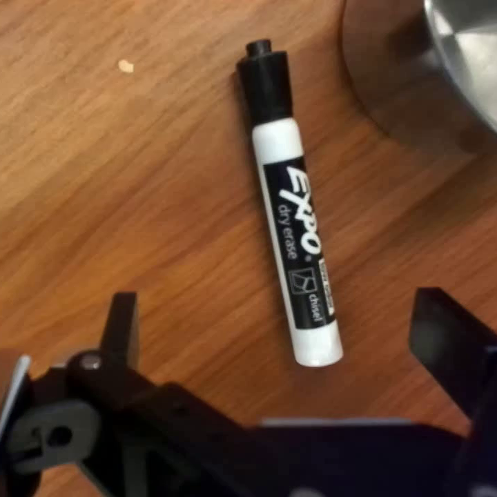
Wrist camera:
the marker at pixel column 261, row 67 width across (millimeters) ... 17
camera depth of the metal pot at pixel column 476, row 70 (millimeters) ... 186
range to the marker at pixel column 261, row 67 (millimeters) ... 169
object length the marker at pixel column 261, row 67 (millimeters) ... 118
